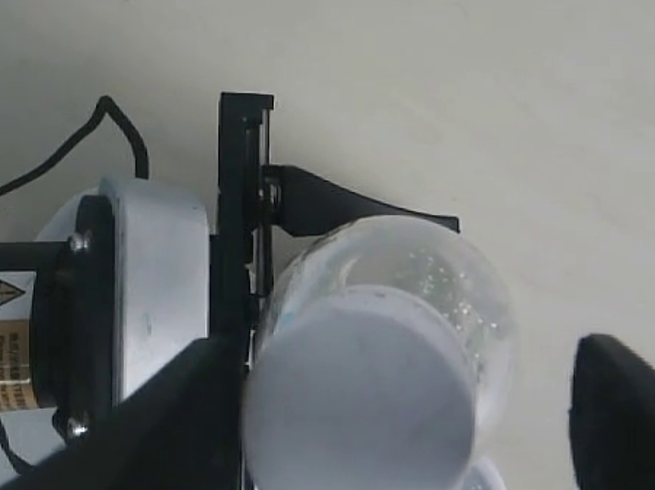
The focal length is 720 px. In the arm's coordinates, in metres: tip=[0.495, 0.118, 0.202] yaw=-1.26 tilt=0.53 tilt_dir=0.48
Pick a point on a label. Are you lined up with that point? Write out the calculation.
Label: at (8, 291)
Spot straight below the gripper: (407, 392)
Offset right in the image ≈ -0.126 m
Offset up in the image ≈ 0.017 m
Image right, in the arm's axes = (cos(yaw), sin(yaw)) = (cos(-1.26), sin(-1.26)) = (0.306, -0.952)
Image up, in the arm's axes = (-sin(yaw), cos(yaw)) = (0.952, 0.306)
Move = offset right × image right + offset up × image up = -0.126 × (0.306, -0.952) + 0.017 × (0.952, 0.306) = (-0.022, 0.125) m
Target = tip + move = (0.495, 0.118) + (-0.022, 0.125) = (0.473, 0.243) m
Length of the move = √((-0.022)² + 0.125²) = 0.127 m
Lined up (within 0.02 m)? 0.127 ≥ 0.02, so no
